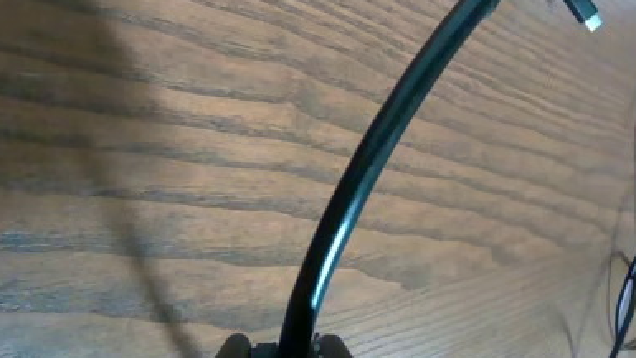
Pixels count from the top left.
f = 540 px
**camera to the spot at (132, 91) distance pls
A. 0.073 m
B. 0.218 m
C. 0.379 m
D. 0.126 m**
D.

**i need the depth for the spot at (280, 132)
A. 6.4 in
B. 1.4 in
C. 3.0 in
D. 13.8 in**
A.

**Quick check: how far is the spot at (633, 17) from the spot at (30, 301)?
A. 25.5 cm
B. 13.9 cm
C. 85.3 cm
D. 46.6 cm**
D.

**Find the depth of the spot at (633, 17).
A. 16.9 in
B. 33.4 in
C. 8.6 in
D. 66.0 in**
A.

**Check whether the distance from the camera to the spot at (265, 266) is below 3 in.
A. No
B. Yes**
A.

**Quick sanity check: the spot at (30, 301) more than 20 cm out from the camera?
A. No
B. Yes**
A.

